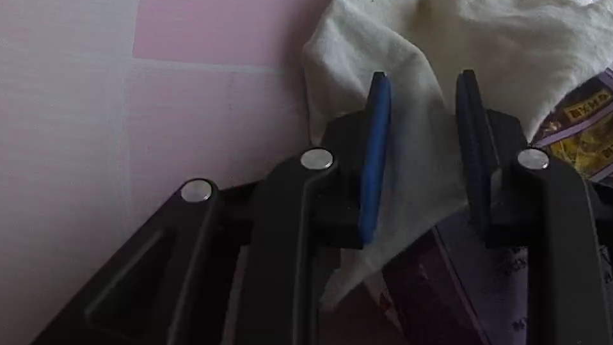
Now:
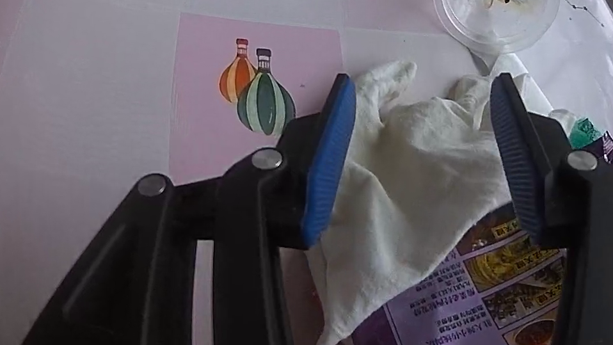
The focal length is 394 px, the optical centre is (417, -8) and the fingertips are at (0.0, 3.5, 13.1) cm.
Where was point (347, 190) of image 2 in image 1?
[388, 68]
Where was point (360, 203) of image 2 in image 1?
[404, 84]
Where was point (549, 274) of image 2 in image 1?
out of view
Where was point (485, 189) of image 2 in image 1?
[560, 63]
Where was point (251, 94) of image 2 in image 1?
out of view
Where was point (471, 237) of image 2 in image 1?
[544, 122]
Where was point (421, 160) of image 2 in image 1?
[470, 34]
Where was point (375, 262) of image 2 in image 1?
[423, 160]
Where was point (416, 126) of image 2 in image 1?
out of view
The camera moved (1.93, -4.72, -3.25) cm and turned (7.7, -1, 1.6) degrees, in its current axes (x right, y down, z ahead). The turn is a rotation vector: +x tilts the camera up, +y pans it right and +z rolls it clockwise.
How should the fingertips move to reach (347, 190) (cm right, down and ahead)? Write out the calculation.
Same point in image 1: (388, 68)
Lens distortion: too large to triangulate
Depth by eye ≈ 15.7 cm
Right of the camera ≈ -3.1 cm
Down from the camera ≈ 8.7 cm
Offset = (right, down, depth) - fingertips = (-3.1, 8.7, 15.7) - (0.0, 3.5, 13.1) = (-3.1, 5.2, 2.6) cm
Is that point where the fingertips would close? no
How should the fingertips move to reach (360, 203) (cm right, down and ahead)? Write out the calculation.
Same point in image 1: (404, 84)
Lens distortion: too large to triangulate
Depth by eye ≈ 14.9 cm
Right of the camera ≈ -2.4 cm
Down from the camera ≈ 8.9 cm
Offset = (right, down, depth) - fingertips = (-2.4, 8.9, 14.9) - (0.0, 3.5, 13.1) = (-2.4, 5.4, 1.8) cm
Is that point where the fingertips would close? no
